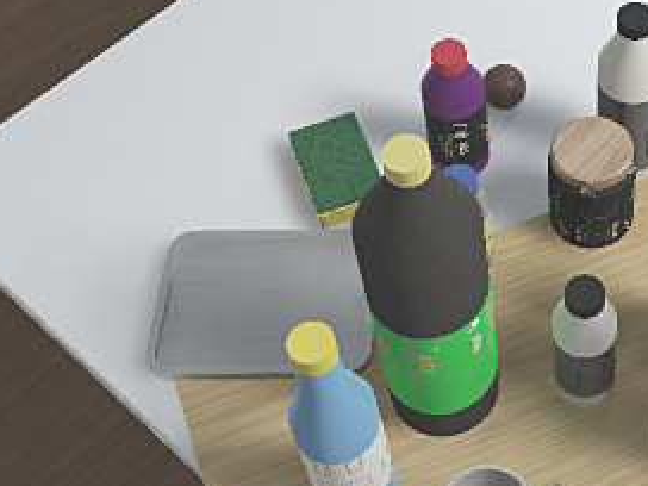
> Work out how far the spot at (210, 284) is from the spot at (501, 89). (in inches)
It's about 12.1 inches.
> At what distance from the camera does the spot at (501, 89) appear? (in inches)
It's 47.3 inches away.
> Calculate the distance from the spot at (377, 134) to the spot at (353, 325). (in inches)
It comes to 8.1 inches.
